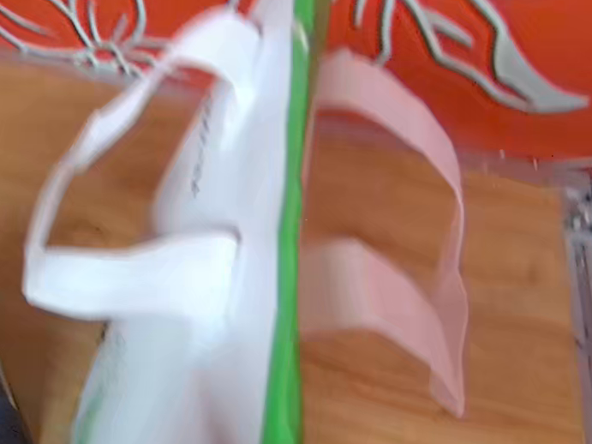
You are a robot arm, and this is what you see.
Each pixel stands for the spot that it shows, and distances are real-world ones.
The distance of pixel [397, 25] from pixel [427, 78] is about 2.2 inches.
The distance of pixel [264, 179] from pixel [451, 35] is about 15.4 inches.
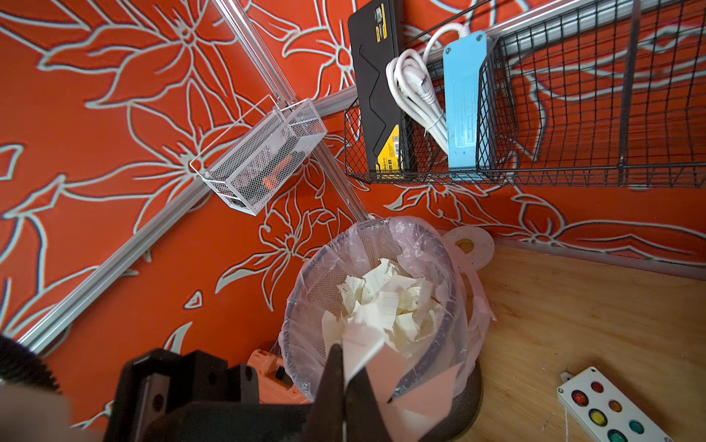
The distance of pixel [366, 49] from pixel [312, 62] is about 8.0 inches.
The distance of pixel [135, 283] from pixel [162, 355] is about 19.8 inches.
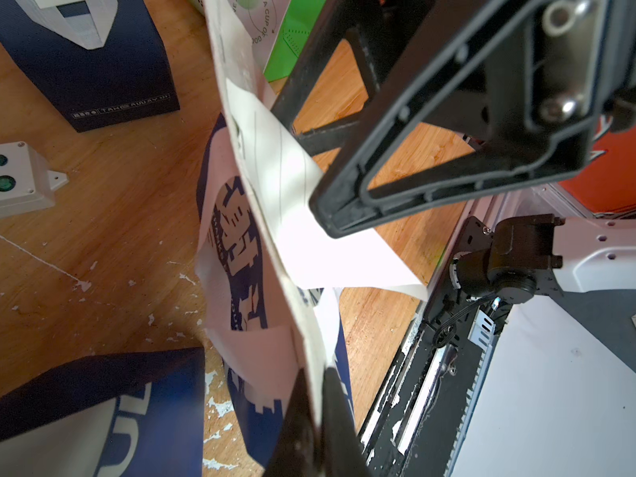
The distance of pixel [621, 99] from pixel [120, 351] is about 15.2 inches.
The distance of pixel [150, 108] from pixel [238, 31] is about 11.9 inches.
